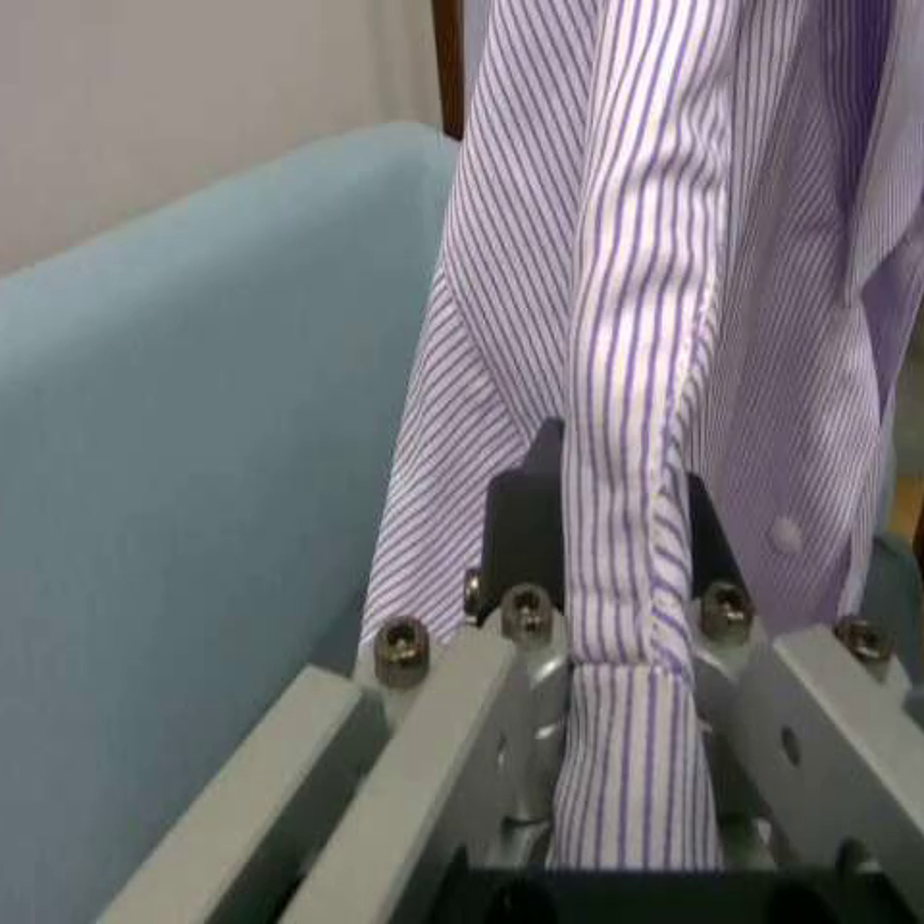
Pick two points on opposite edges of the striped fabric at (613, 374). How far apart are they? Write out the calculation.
Real span ≈ 13.4 cm
Edge pixels: (427, 317), (878, 456)
Apparent span = sqrt((878 - 427)^2 + (456 - 317)^2) = 472 px
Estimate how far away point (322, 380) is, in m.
0.671
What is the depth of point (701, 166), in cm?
10.8
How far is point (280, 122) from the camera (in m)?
0.757
